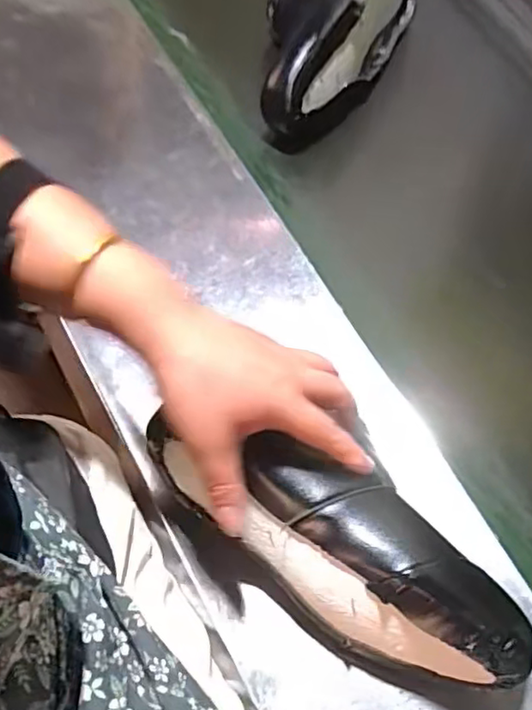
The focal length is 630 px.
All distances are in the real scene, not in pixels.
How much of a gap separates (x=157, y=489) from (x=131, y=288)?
0.192 meters

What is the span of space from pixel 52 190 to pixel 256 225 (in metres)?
0.273

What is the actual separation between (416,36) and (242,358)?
76.4cm

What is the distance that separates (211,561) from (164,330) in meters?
0.195

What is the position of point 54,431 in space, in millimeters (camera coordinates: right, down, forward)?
(-154, 63, 463)

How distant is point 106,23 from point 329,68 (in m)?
0.253

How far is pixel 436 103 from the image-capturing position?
91.6cm

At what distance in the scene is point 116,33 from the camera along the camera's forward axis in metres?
0.791

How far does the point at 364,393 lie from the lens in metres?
0.515

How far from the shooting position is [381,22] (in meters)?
0.835

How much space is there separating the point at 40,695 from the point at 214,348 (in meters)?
0.218

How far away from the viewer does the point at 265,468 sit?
1.289 ft

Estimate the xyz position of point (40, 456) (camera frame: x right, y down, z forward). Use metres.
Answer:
(-0.160, 0.078, 0.447)

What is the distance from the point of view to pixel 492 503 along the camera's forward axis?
509 millimetres

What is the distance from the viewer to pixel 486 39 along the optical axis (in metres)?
0.921

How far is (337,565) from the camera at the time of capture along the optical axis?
37.6cm

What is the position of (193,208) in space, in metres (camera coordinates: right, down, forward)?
(-0.067, -0.123, 0.645)

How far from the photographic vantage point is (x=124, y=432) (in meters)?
0.510
